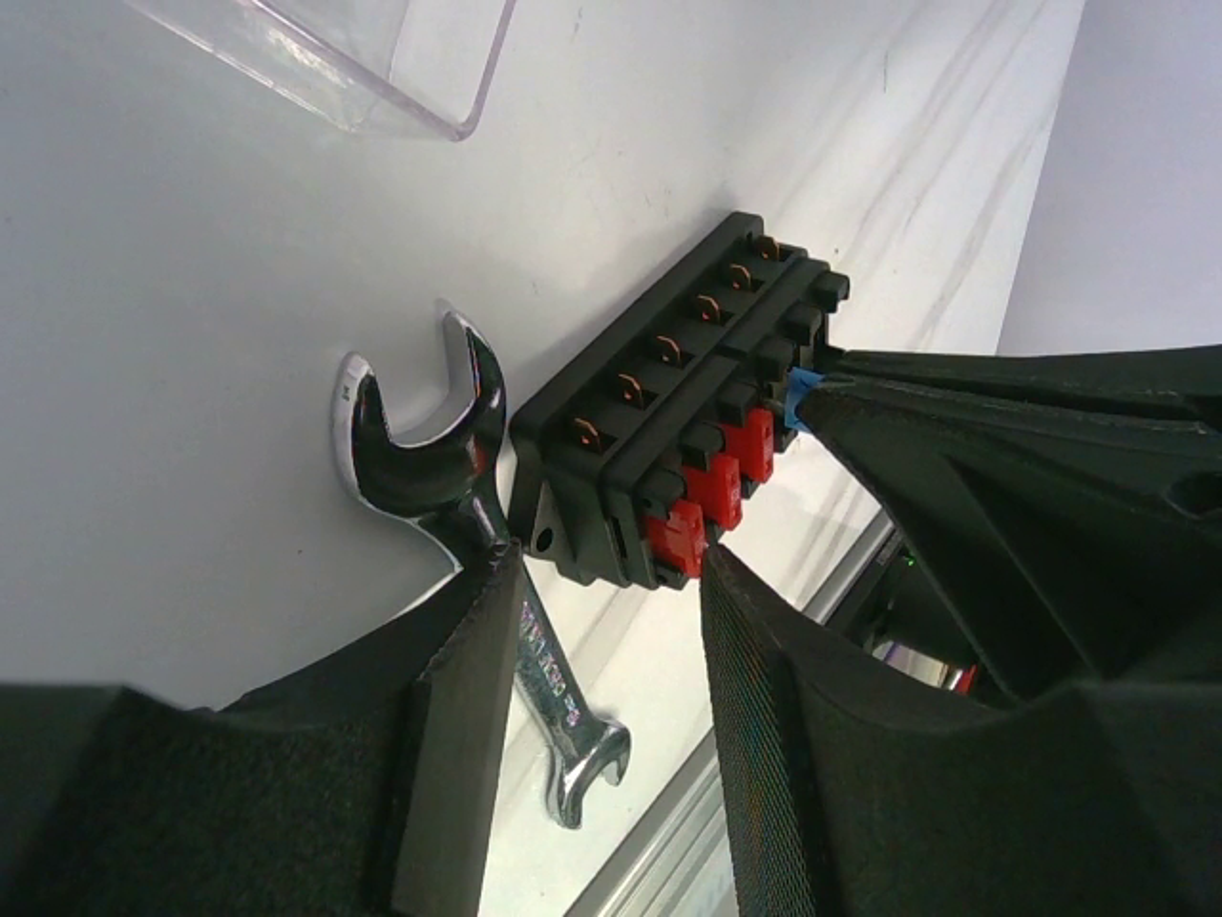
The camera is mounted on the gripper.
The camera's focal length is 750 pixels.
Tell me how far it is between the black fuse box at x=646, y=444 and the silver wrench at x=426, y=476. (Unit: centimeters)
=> 4.5cm
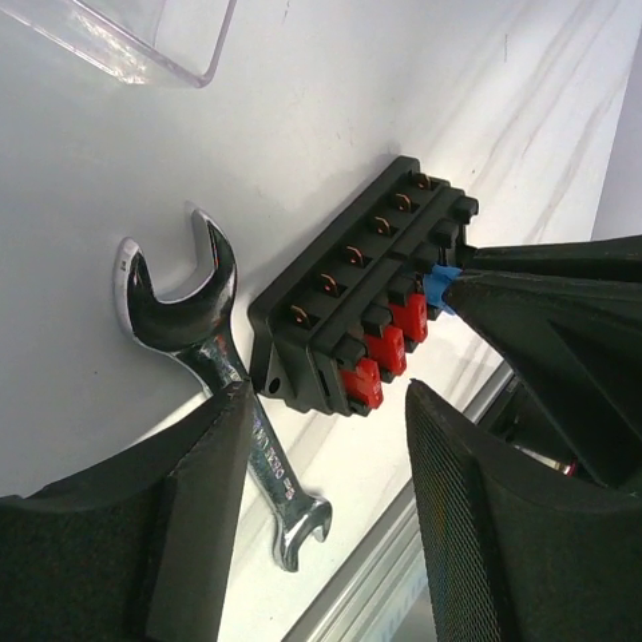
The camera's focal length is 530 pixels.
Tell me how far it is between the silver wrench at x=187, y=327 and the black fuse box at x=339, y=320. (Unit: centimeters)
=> 4.7cm
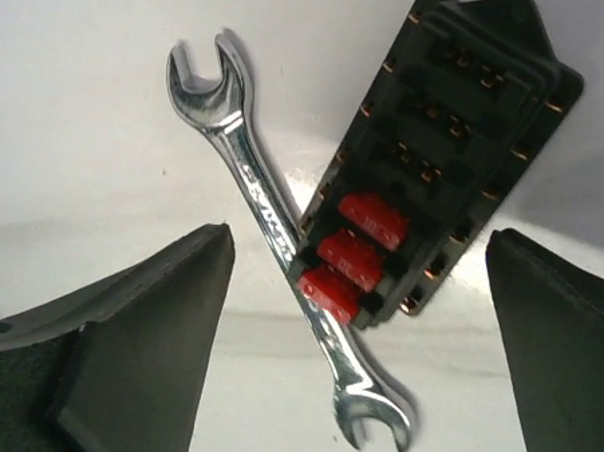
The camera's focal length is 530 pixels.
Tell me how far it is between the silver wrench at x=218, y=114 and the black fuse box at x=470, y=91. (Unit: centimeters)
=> 10.0cm
